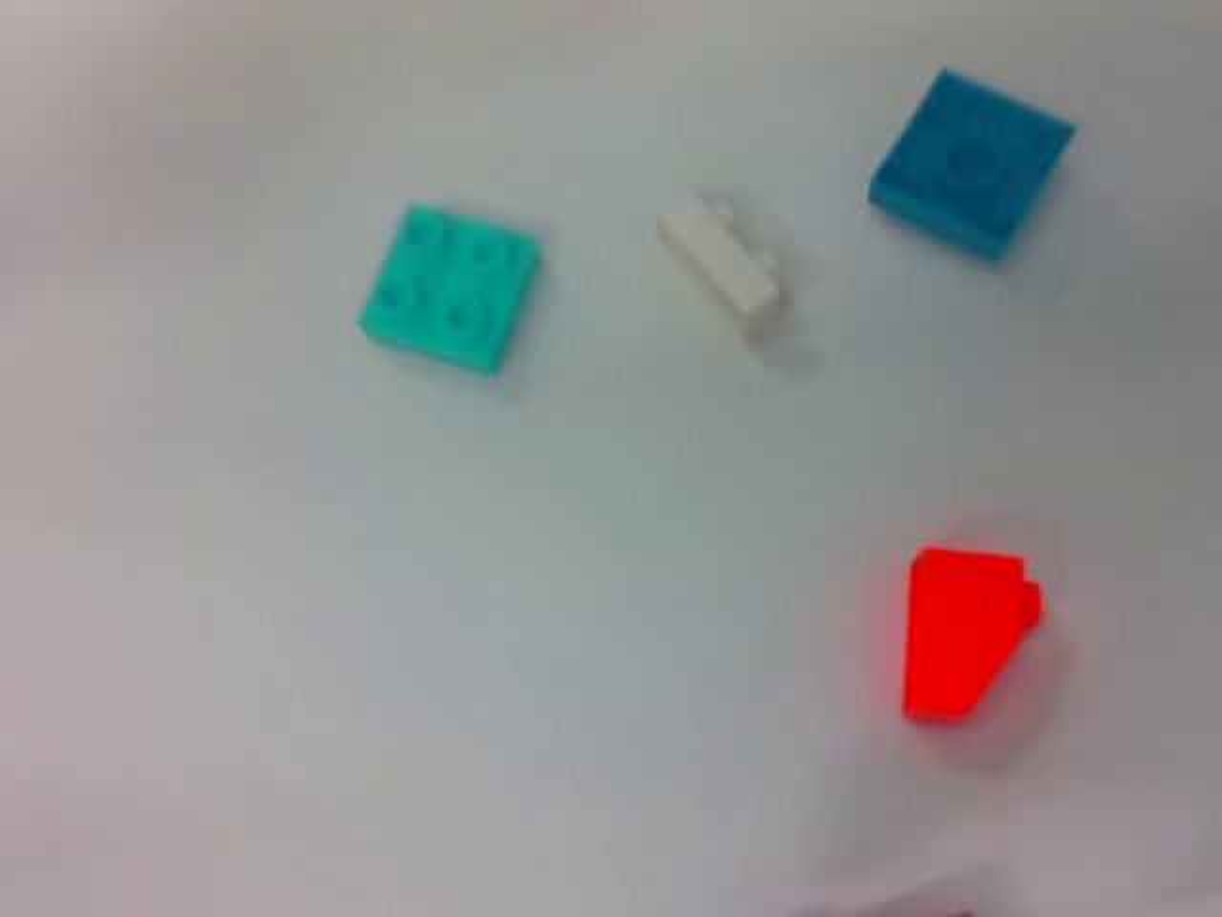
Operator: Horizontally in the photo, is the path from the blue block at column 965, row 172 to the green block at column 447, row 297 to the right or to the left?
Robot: left
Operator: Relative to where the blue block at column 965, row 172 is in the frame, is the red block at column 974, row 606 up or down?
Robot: down
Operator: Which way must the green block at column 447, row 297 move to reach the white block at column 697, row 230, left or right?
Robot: right
